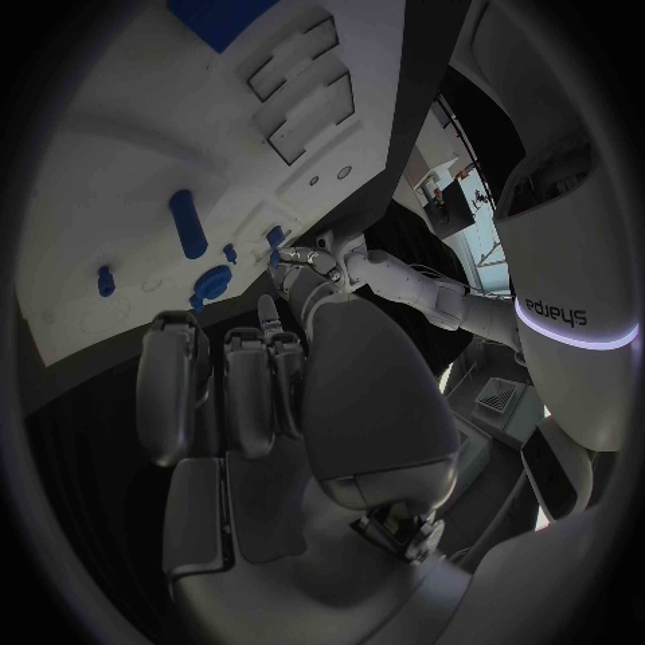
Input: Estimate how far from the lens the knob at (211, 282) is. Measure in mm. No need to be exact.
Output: ~229 millimeters
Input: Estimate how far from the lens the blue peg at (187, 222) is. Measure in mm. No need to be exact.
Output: ~90 millimeters
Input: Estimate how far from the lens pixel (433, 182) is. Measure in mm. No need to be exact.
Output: ~1251 millimeters
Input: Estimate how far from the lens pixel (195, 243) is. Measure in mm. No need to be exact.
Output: ~91 millimeters
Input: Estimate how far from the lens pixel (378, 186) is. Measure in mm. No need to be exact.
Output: ~349 millimeters
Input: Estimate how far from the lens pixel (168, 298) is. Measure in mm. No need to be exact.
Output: ~193 millimeters
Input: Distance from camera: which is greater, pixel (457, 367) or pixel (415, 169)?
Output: pixel (457, 367)
